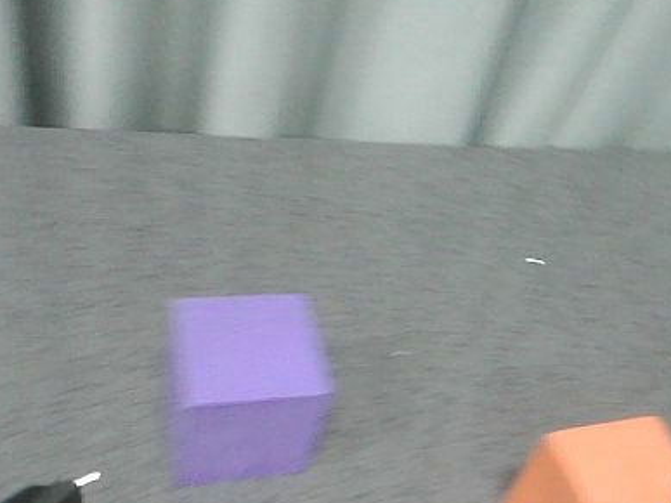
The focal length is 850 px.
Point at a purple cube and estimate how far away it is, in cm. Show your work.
Pixel: (252, 385)
Opposite edges: (245, 295), (253, 475)
Span in the image = sqrt((253 - 245)^2 + (475 - 295)^2) = 180 px
Actual span ≈ 8.3 cm
Distance = focal length * actual span / span in the image = 850 * 8.3 / 180 = 39.2 cm
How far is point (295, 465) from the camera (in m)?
0.399
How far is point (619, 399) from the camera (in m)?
0.483
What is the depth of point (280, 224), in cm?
52.5
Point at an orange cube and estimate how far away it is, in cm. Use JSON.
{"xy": [590, 498], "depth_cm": 35.4}
